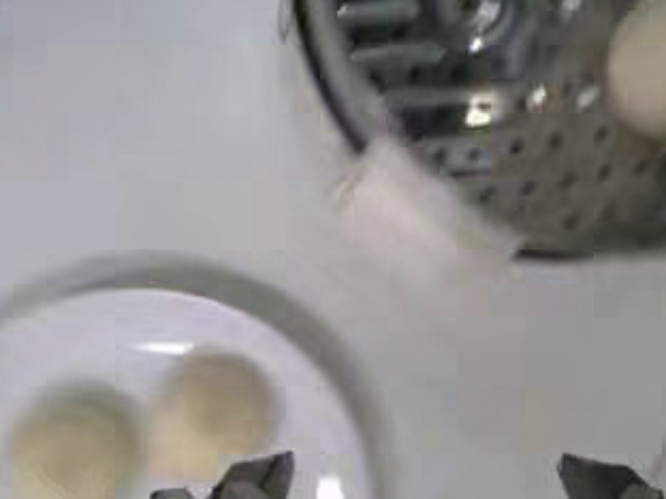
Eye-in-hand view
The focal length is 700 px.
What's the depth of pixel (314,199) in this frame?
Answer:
49.6 centimetres.
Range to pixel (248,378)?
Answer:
47.3 centimetres.
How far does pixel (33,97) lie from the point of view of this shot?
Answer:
47.5 centimetres.
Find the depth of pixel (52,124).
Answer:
47.5 centimetres.
